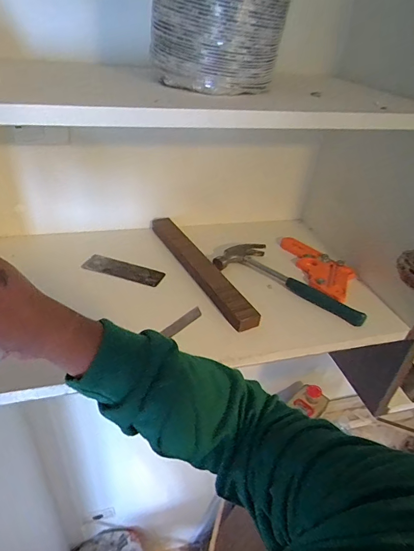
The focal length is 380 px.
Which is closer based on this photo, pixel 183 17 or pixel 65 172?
pixel 183 17

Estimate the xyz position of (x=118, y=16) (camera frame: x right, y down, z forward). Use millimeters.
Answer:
(-118, -344, 497)

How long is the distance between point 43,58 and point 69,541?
5.072 feet

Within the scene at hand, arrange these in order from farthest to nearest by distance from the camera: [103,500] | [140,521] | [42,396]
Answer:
[140,521] > [103,500] > [42,396]

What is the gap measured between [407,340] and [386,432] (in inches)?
37.21

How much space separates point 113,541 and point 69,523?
0.225 m

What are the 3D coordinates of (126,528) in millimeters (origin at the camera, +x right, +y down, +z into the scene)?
(-330, 1040, 1541)

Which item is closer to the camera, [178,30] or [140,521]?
[178,30]

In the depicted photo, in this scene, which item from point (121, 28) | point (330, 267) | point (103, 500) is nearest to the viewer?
point (121, 28)

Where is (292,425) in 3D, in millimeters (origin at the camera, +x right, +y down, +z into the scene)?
(81, 141, 352)

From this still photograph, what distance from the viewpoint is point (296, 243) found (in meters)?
0.702

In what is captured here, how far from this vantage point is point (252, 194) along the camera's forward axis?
0.921 metres

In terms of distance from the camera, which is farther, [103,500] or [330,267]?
[103,500]

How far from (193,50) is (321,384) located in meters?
1.160

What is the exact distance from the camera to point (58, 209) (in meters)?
0.696

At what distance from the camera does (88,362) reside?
1.054 feet

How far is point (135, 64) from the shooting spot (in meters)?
0.515

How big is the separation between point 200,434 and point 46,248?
0.441 m

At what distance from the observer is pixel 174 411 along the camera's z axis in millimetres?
338

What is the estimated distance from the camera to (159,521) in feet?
5.278

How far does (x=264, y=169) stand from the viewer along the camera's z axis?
83.0 cm

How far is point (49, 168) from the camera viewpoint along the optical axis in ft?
2.089

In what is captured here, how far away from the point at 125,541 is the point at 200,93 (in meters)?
1.657
